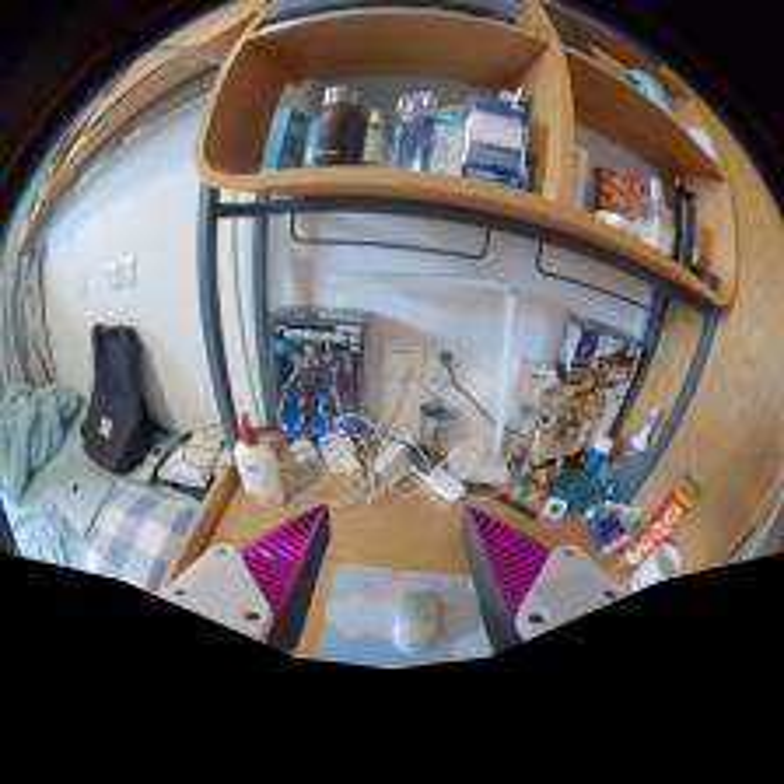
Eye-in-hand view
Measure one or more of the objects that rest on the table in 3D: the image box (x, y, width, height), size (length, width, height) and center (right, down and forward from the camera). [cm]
white bottle with red cap: [234, 413, 53, 95]; [7.3, 4.4, 15.8]; [-22.9, 15.2, 49.2] cm
white power strip: [413, 466, 53, 38]; [10.7, 3.2, 4.3]; [9.5, 18.9, 59.4] cm

